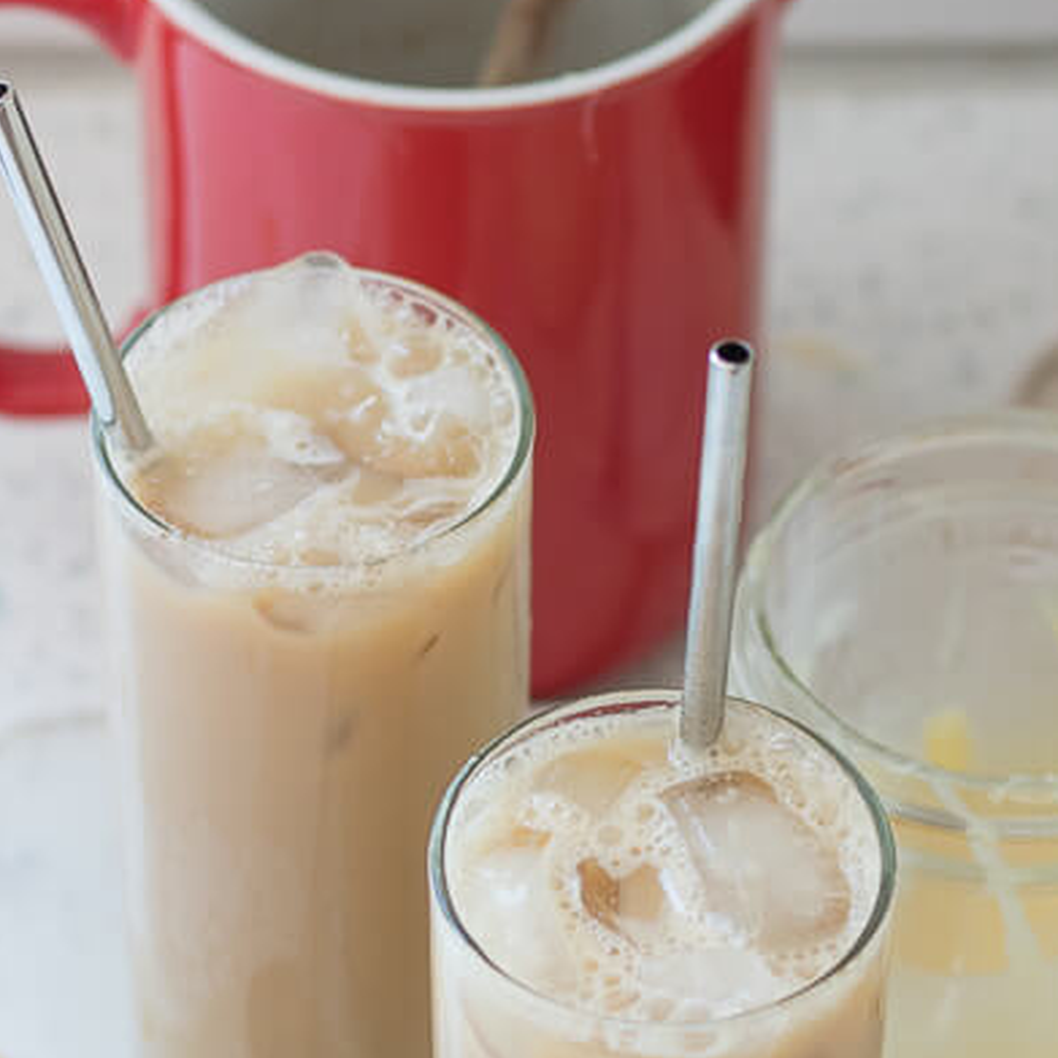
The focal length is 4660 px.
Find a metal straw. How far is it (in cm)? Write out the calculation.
Location: (715, 542)
Edges: (699, 750), (731, 342)
Apparent span = √((731 - 699)² + (750 - 342)²) = 409 px
True span ≈ 5.6 cm
Depth = focal length · true span / apparent span = 4660 · 5.6 / 409 = 63.8 cm
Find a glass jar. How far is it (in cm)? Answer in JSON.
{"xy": [1040, 802], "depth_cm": 71.2}
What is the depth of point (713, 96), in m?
0.78
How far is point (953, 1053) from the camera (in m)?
0.74
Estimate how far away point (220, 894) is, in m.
0.72
